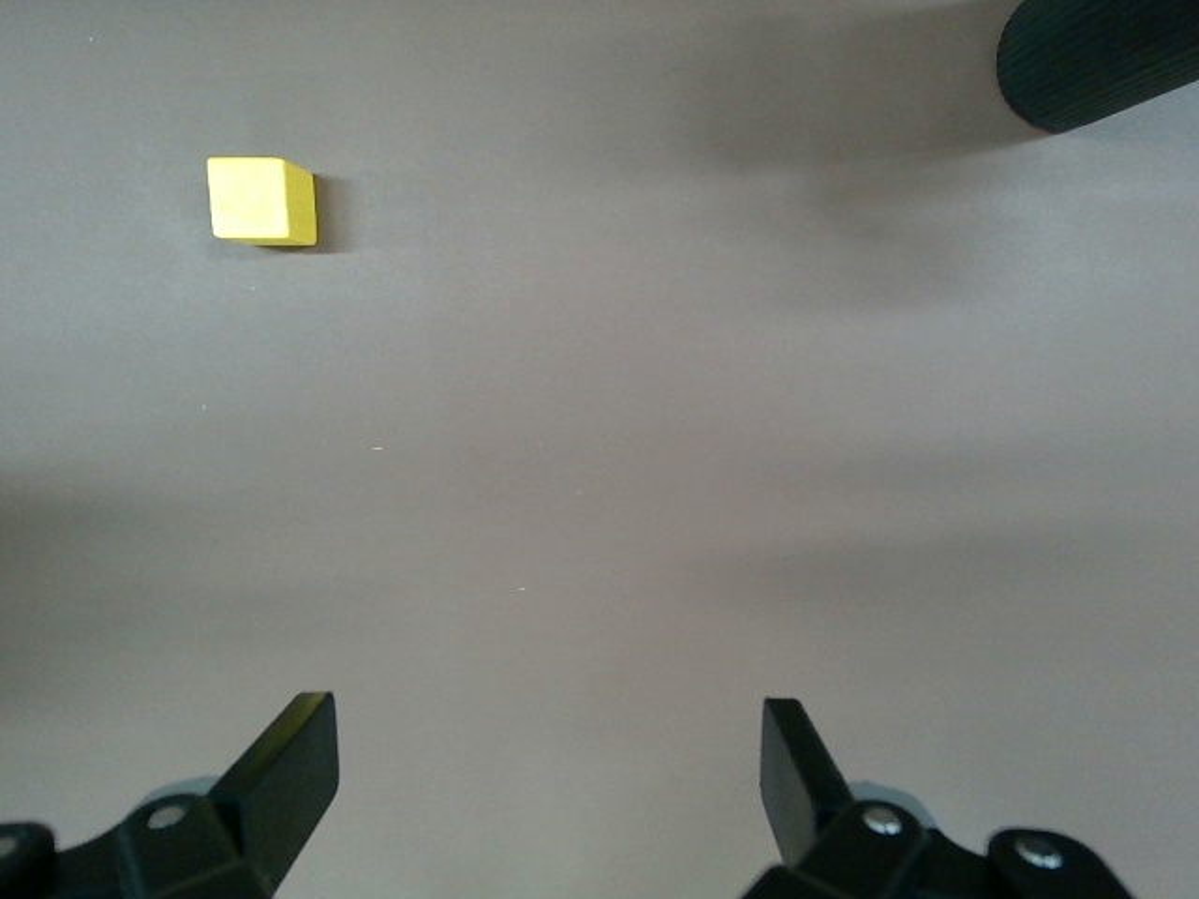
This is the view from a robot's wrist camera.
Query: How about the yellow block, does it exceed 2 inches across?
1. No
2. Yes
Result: 2
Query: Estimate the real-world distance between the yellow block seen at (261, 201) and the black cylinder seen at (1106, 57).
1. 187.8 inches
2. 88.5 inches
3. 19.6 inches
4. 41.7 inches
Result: 3
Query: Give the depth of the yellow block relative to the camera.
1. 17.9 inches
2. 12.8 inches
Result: 1
